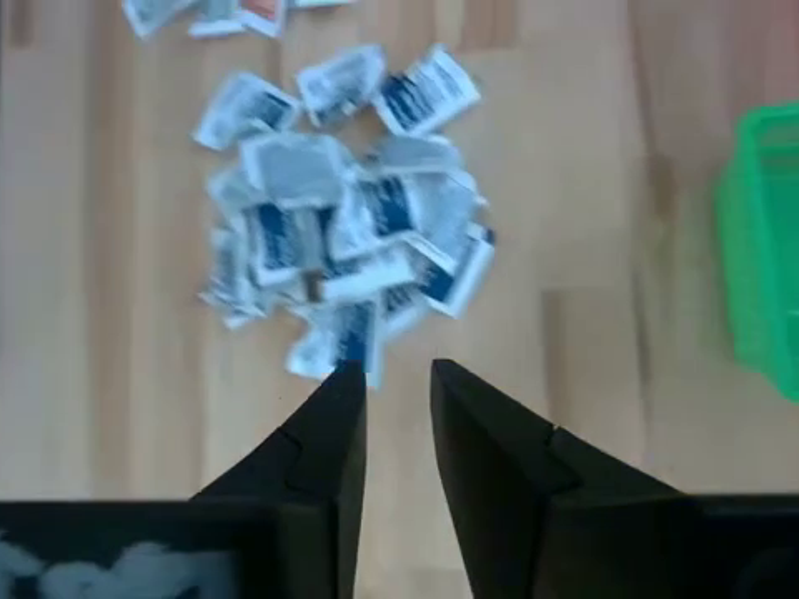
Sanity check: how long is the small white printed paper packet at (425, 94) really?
around 4.9 centimeters
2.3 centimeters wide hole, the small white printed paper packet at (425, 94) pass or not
no
